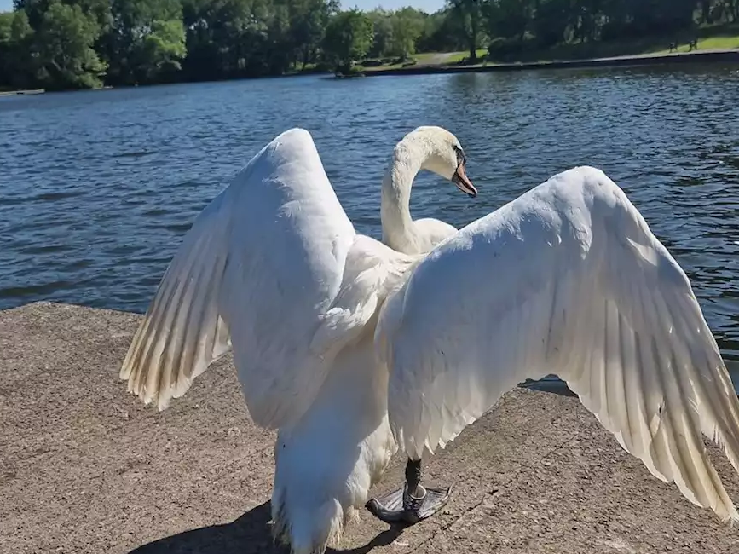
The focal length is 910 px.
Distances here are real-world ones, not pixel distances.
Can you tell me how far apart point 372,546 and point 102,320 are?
3.50 metres

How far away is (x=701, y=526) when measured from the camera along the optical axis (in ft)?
11.9

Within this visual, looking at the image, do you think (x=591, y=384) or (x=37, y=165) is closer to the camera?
(x=591, y=384)

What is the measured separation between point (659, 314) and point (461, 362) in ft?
2.38

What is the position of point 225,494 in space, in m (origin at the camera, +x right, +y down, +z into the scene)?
(-0.64, 0.96, 3.99)

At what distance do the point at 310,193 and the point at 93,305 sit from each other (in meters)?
7.89

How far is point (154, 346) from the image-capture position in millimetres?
4187

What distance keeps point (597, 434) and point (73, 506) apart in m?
2.43

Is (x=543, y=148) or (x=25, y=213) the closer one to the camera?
(x=25, y=213)

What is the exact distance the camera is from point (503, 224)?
3067 millimetres

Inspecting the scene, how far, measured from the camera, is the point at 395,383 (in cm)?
310

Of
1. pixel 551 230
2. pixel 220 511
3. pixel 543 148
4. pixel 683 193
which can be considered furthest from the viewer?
pixel 543 148

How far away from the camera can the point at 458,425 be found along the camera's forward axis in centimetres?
321

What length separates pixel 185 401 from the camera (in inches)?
197

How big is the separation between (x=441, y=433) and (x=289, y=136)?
56.9 inches

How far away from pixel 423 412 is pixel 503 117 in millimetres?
28997

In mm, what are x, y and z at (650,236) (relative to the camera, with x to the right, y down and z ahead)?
(959, -139, 3199)

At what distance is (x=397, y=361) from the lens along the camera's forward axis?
122 inches

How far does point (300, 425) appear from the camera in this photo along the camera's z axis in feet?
10.8

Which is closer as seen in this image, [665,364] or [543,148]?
[665,364]

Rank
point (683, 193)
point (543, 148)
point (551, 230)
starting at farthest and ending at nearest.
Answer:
1. point (543, 148)
2. point (683, 193)
3. point (551, 230)

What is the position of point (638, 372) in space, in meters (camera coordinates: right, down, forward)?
(0.95, 0.34, 3.29)

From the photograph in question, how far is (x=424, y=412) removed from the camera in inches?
124
